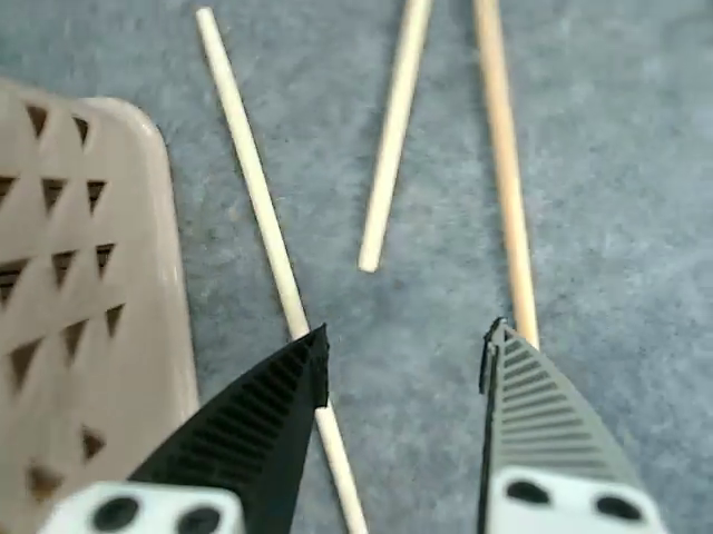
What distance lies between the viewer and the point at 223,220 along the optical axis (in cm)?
16.2

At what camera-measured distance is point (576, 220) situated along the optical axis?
14.9 centimetres

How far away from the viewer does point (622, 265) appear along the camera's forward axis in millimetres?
148

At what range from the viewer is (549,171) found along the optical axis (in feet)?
0.486

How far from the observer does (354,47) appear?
151mm

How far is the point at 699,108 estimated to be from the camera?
14.3cm

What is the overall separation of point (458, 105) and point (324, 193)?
4.8 centimetres

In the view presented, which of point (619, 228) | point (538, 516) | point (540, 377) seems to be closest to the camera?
point (538, 516)

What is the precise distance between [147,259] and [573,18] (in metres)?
0.143

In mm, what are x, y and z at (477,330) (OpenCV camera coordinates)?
(38, 19, 156)

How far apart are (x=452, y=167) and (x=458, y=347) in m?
0.056

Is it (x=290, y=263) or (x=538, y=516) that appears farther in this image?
(x=290, y=263)

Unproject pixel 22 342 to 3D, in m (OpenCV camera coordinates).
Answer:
(-0.069, 0.015, 0.104)

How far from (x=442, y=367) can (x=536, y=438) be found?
7.2 centimetres

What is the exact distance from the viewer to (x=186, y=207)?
162 mm

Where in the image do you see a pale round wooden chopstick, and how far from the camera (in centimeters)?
(256,189), 15.4 centimeters

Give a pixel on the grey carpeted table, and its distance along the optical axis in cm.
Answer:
(623, 168), 14.6 cm

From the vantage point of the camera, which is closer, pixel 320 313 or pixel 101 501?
pixel 101 501

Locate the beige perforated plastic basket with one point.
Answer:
(89, 277)

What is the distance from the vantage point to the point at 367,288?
0.159 meters
